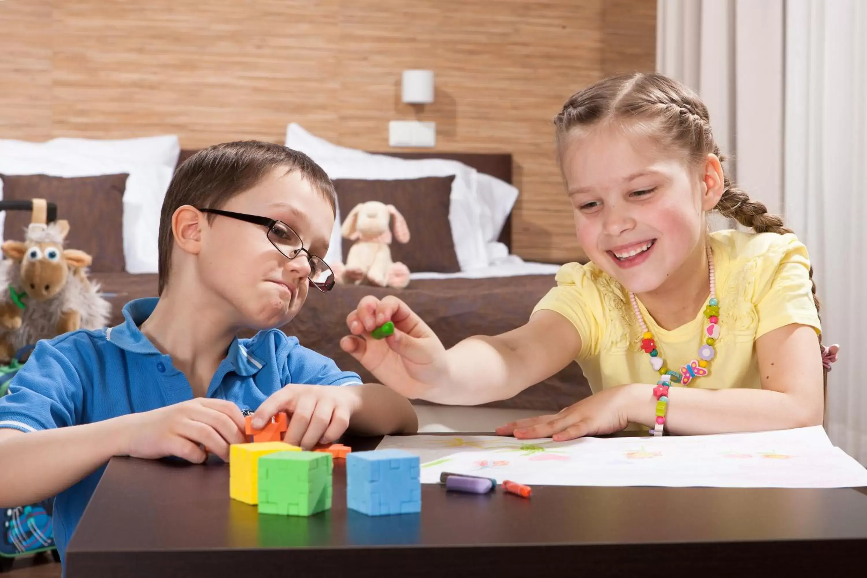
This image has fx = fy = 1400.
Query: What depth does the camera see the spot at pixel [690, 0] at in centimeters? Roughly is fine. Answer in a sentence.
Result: It's about 340 centimetres away.
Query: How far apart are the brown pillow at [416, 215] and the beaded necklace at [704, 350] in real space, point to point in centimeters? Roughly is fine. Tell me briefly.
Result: About 164 centimetres, straight-line.
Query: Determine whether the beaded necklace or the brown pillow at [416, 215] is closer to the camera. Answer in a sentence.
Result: It's the beaded necklace.
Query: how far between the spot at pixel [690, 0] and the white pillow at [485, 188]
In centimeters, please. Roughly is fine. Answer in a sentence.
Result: My estimate is 80 centimetres.
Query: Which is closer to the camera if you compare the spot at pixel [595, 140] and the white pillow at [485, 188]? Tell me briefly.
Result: Closer: the spot at pixel [595, 140]
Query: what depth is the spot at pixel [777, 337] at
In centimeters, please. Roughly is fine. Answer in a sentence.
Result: The depth is 197 centimetres.
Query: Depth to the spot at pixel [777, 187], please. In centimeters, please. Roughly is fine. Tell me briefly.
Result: Approximately 308 centimetres.
